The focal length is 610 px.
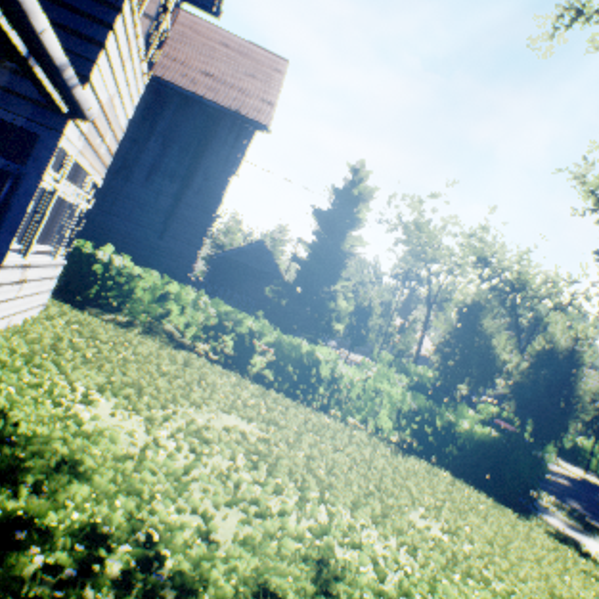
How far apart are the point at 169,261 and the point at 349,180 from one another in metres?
26.1

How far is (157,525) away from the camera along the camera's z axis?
5.02 metres

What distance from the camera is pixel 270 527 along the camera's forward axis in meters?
5.93

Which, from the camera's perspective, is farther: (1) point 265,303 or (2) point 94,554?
(1) point 265,303

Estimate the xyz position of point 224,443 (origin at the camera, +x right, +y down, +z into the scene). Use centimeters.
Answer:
(-90, 181, 836)

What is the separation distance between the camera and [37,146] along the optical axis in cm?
723

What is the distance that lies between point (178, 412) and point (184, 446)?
1.68 meters

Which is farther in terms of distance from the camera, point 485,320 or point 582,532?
point 485,320

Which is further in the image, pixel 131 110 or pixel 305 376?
pixel 305 376

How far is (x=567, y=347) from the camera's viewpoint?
21.7 meters

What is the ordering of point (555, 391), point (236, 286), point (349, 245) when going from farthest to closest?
1. point (236, 286)
2. point (349, 245)
3. point (555, 391)

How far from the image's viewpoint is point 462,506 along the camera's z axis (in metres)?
12.7

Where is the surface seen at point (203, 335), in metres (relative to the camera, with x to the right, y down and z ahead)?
(-2.65, 0.96, 18.49)

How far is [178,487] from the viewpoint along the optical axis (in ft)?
19.1

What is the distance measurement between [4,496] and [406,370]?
65.0 metres

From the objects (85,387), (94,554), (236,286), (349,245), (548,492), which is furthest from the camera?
(236,286)

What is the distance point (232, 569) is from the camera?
466 centimetres

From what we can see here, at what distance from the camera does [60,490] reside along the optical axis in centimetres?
448

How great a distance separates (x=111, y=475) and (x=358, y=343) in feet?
138

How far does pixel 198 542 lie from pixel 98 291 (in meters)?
11.9

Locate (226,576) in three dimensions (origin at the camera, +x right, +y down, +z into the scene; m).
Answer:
(-0.46, 1.89, 4.56)

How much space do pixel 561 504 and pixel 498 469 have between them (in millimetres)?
4214

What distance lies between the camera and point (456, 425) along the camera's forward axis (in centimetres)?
1836
